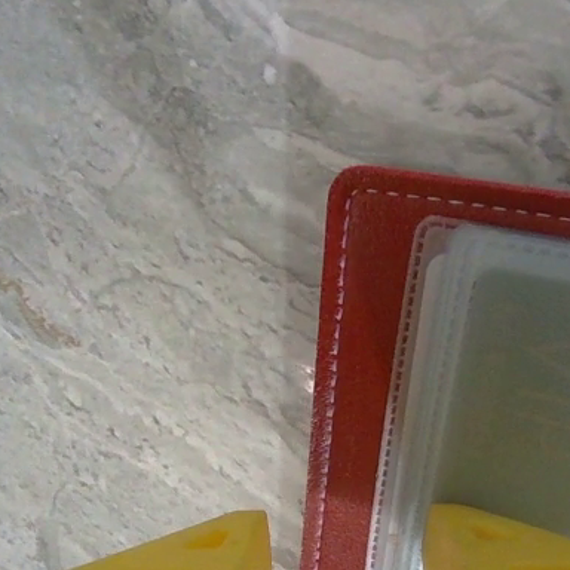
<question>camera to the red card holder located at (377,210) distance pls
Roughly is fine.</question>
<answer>9 cm.</answer>
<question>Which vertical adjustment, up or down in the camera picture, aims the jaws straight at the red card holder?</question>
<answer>Up.</answer>
